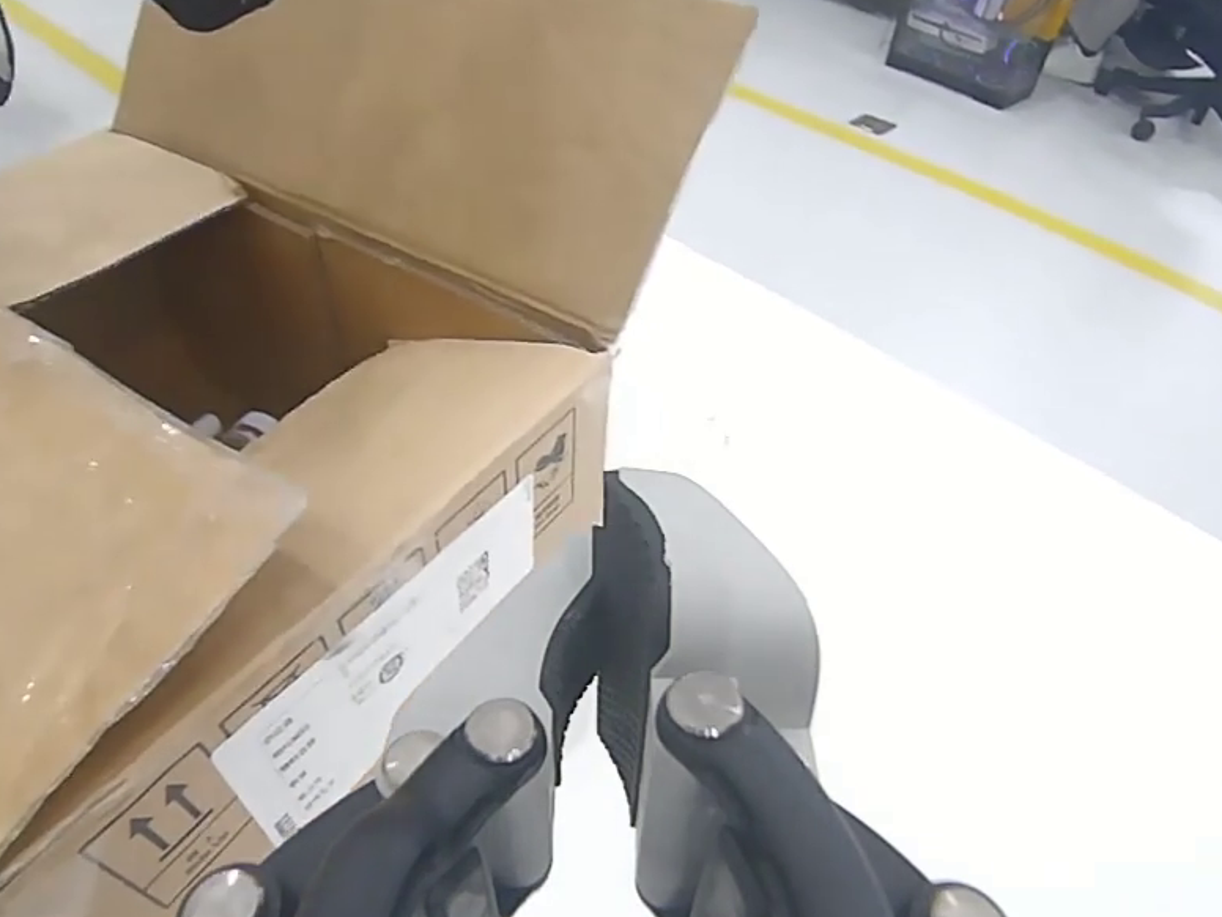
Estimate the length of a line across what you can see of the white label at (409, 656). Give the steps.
Physical span ~ 12.2 cm
Opposite edges: (244, 805), (532, 546)
Span in pixels = sqrt((532 - 244)**2 + (805 - 546)**2) = 387 px
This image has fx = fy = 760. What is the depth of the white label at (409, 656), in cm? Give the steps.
Depth = focal length * physical span / span in pixels = 760 * 12.2 / 387 = 24.0 cm
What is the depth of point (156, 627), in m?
0.170
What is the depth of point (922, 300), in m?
1.675
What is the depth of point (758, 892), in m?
0.074
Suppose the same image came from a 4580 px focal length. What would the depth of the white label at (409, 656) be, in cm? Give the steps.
Depth = focal length * physical span / span in pixels = 4580 * 12.2 / 387 = 144.4 cm
